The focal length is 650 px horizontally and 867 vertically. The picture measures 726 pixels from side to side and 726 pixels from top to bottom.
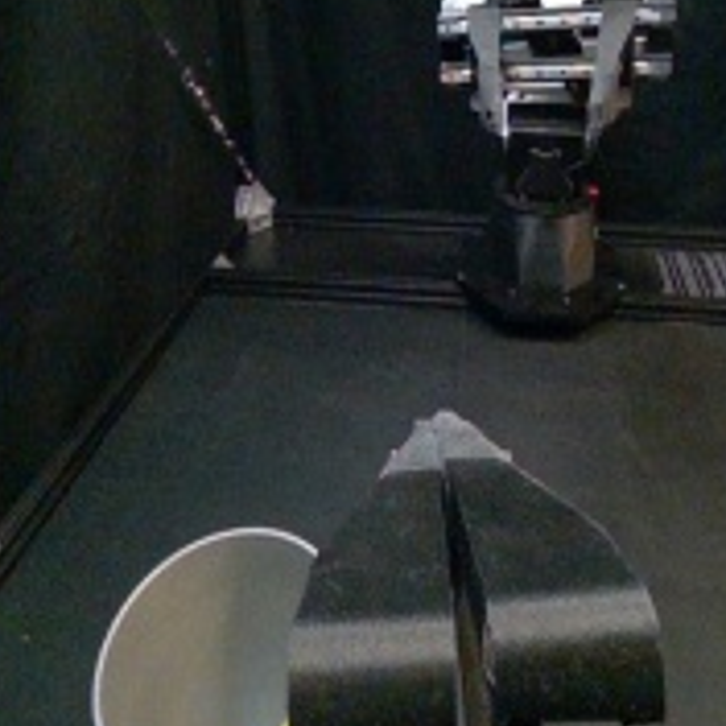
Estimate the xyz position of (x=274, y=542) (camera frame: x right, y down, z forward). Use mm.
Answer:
(-49, 75, 371)

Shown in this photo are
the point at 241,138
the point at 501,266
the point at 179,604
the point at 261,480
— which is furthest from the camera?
the point at 241,138

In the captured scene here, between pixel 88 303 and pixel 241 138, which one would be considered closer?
pixel 88 303

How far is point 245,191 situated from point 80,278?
1.153ft

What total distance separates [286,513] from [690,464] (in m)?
0.378

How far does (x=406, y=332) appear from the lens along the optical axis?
2.606 feet

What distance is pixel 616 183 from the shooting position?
3.258ft

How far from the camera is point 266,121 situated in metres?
1.094

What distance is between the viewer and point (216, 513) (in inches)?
23.98

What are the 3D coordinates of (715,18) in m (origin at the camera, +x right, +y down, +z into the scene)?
(0.511, -0.374, 0.873)

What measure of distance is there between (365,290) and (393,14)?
0.366 meters

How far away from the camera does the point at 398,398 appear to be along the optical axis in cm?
69.8

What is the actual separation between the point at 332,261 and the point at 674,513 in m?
0.568

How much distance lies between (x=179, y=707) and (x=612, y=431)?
1.449ft

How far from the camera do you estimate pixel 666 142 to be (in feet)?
3.123

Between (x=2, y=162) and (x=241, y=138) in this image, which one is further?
(x=241, y=138)

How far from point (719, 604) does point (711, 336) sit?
0.323m

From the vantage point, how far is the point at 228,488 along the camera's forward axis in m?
0.631

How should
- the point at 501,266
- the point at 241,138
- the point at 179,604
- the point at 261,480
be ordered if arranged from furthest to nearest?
the point at 241,138
the point at 501,266
the point at 261,480
the point at 179,604

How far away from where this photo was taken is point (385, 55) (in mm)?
1022

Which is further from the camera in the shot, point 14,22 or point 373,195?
point 373,195

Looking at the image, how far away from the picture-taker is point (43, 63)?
70.9 cm

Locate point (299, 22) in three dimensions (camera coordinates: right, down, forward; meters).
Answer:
(-0.104, -0.415, 1.039)
